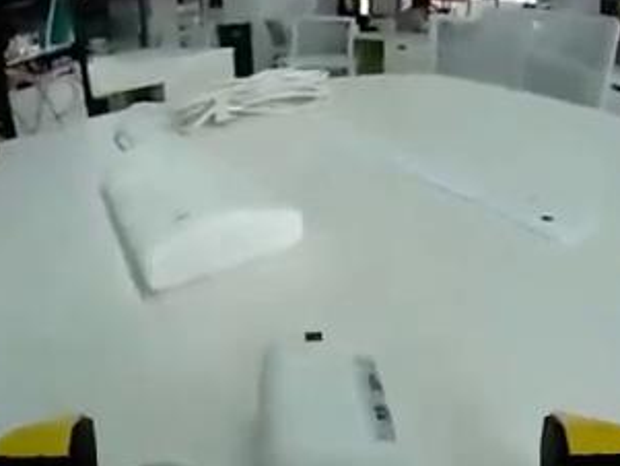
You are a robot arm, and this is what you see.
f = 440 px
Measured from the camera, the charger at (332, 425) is 10.3 cm away.
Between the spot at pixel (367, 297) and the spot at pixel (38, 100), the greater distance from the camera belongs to the spot at pixel (38, 100).
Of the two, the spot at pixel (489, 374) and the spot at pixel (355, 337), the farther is the spot at pixel (355, 337).
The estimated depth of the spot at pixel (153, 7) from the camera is 476.4 cm.
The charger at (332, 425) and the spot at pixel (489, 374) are 9.2 cm apart.
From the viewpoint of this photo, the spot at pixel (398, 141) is 45.9 cm away.
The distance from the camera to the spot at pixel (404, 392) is 16.0 cm.
